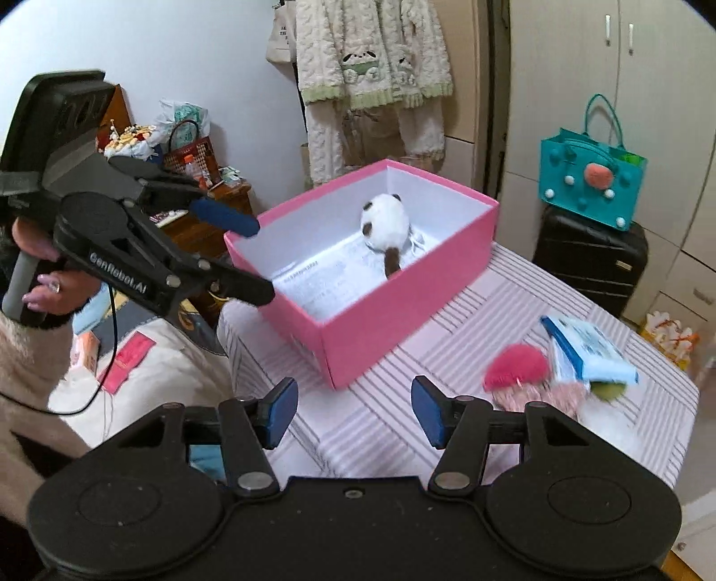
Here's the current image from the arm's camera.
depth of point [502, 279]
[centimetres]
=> Somewhere near 44.2 cm.
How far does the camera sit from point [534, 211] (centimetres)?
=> Somewhere near 103.7 cm.
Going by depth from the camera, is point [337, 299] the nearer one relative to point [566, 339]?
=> No.
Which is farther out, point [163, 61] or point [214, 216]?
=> Point [163, 61] is further.
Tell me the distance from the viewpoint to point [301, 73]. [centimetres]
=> Depth: 79.7 cm.
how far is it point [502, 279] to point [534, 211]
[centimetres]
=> 80.3 cm or so.
